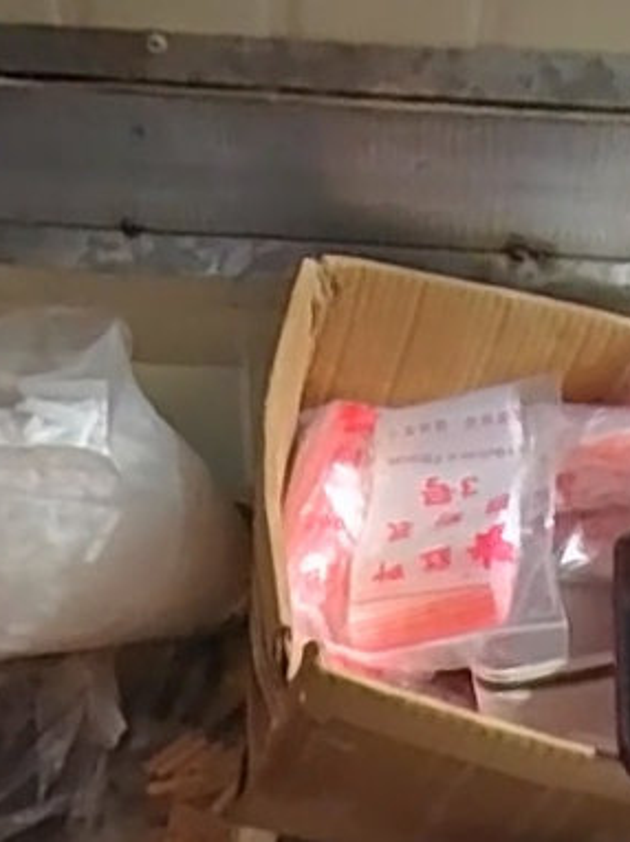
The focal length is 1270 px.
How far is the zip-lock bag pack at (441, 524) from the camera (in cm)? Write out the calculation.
Opposite edges: (427, 401), (427, 674)
Physical size ≈ 12.9 cm
Size in pixels = 674 − 401 = 273 px
Depth = focal length × physical size / size in pixels = 1270 × 12.9 / 273 = 60.0 cm
